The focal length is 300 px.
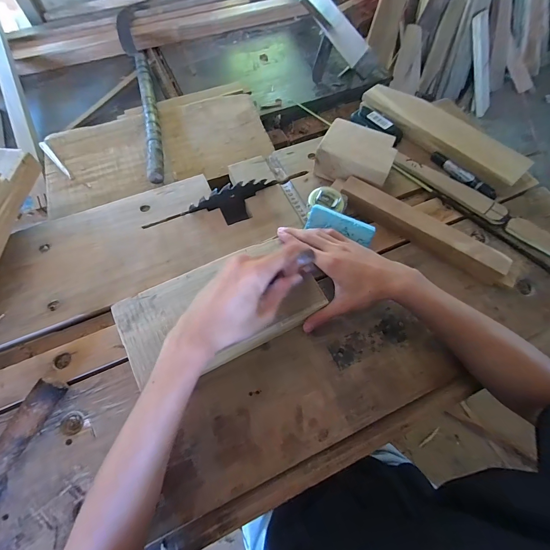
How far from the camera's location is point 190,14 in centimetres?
85.5

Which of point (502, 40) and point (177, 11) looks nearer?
point (177, 11)

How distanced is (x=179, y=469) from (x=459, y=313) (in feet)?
1.296

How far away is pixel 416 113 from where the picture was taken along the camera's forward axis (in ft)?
1.960

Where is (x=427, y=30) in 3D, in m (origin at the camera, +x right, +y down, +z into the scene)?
(0.865, -1.387, 1.700)

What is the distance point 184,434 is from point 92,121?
0.730 meters

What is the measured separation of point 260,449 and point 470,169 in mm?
586

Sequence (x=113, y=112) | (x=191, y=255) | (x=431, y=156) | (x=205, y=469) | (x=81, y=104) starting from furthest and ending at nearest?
(x=81, y=104) > (x=113, y=112) > (x=431, y=156) > (x=191, y=255) > (x=205, y=469)

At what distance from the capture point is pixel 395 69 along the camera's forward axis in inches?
72.14

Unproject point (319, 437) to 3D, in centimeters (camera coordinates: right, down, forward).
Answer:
(5.5, 20.2, 37.4)

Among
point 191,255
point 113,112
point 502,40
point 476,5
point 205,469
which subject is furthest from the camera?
point 502,40

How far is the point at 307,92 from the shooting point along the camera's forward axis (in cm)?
77.7

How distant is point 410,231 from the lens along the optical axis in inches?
18.95

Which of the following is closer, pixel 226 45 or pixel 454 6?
pixel 226 45

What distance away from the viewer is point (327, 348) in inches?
16.59

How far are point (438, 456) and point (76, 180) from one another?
1434mm

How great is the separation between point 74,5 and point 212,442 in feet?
3.735

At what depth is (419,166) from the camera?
0.553m

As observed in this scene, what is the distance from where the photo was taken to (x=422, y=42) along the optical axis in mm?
1708

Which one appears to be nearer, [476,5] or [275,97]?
[275,97]

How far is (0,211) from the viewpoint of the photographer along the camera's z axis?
42.8 centimetres

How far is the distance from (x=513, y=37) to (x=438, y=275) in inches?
88.50

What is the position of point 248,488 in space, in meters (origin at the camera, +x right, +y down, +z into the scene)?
(-0.031, 0.250, 0.351)
